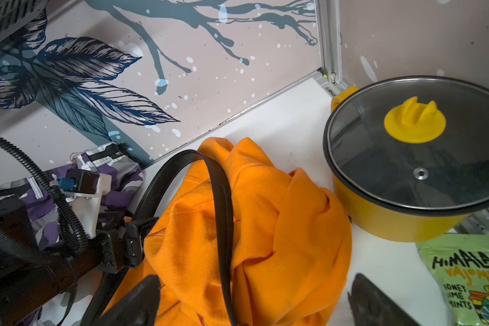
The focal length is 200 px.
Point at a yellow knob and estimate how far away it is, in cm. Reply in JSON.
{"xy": [416, 121], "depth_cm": 18.6}
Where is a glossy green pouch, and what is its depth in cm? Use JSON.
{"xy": [476, 265], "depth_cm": 21.8}
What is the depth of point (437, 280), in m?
0.23
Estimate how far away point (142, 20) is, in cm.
39.0
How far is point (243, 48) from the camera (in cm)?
46.6
